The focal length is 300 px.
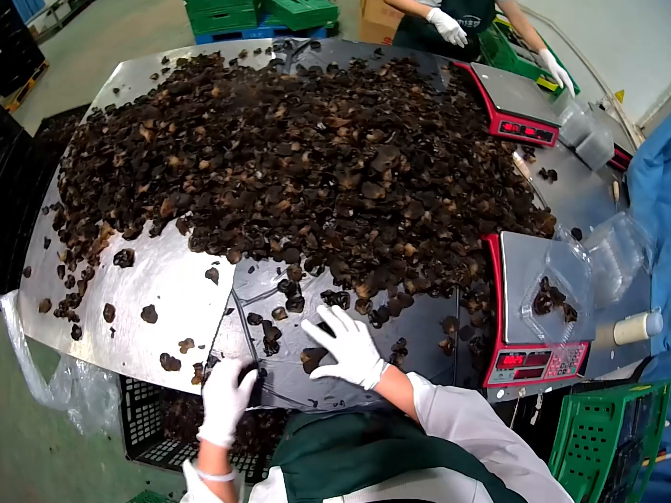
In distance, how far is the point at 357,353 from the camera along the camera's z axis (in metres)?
0.47

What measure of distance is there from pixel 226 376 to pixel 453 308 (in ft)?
1.48

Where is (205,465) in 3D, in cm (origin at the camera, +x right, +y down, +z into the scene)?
(-18.6, 31.6, 31.8)

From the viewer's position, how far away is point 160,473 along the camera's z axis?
3.721 ft

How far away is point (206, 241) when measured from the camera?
550 millimetres

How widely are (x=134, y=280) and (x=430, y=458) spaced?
0.65m

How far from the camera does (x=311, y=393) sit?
500 millimetres

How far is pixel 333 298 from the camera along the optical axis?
55.4 centimetres

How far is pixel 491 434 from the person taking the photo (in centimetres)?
30.8

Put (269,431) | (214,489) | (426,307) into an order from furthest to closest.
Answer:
(269,431) > (426,307) > (214,489)

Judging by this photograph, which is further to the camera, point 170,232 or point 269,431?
point 269,431

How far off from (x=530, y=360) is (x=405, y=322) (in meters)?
0.29

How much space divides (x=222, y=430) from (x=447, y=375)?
0.42 metres

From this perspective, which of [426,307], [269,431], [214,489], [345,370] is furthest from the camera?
[269,431]

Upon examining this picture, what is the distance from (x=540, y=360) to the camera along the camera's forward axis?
0.48 m

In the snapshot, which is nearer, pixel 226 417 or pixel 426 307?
pixel 226 417

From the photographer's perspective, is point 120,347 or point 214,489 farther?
point 120,347

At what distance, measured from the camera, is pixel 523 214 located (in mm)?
636

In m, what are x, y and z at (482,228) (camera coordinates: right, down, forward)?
(0.330, -0.051, 0.601)

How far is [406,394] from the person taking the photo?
1.371 ft

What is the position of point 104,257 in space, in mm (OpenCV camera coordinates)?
(-561, 14, 555)

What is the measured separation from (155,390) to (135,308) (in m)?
0.54

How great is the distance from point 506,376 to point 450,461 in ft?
1.19
